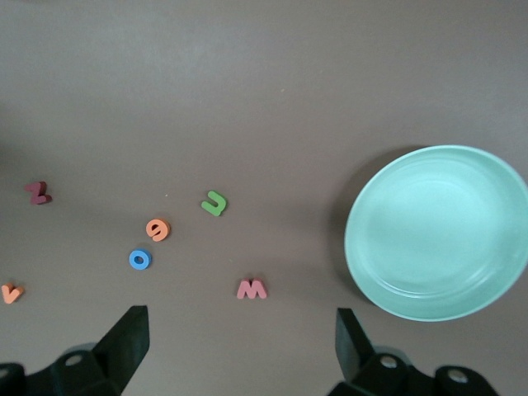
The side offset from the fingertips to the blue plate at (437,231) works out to 21cm to the right.
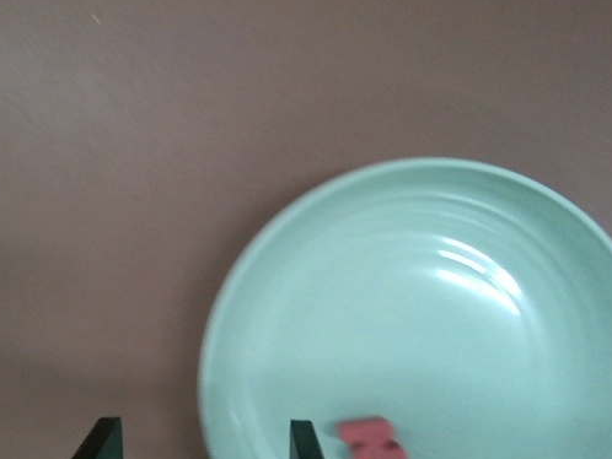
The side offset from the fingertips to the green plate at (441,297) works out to 11cm to the right.
